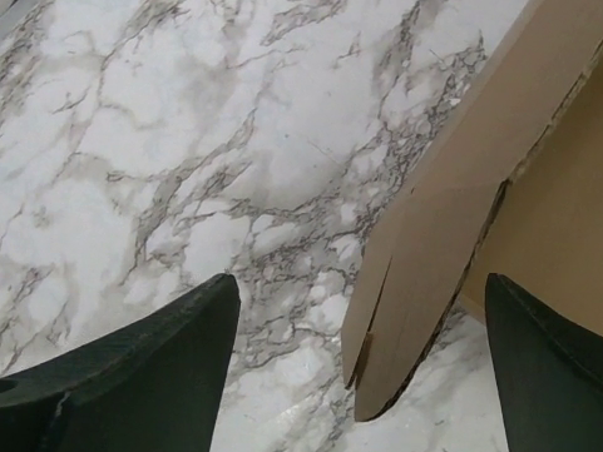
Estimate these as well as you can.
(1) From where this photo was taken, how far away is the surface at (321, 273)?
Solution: Looks like 38.0 cm.
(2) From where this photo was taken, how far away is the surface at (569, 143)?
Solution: Looks like 35.5 cm.
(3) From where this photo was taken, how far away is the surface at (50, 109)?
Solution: Looks like 44.6 cm.
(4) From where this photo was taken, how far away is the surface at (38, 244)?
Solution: Looks like 42.8 cm.
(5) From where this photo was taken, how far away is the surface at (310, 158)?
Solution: Looks like 39.6 cm.
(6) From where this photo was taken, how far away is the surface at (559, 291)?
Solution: Looks like 34.2 cm.
